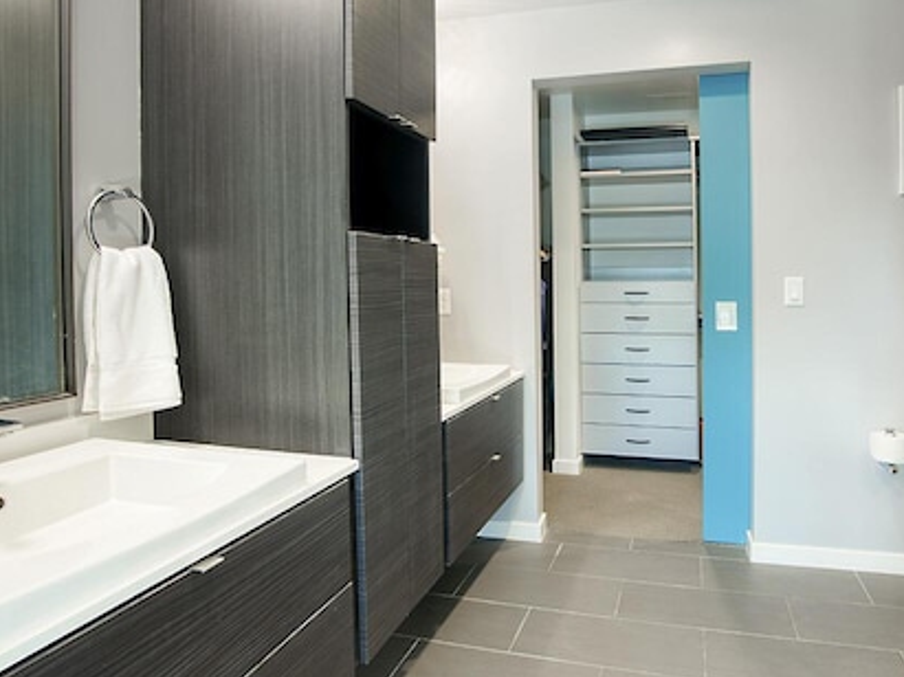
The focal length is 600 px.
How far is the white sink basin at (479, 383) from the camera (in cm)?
243.7
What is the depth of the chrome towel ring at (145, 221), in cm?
154.9
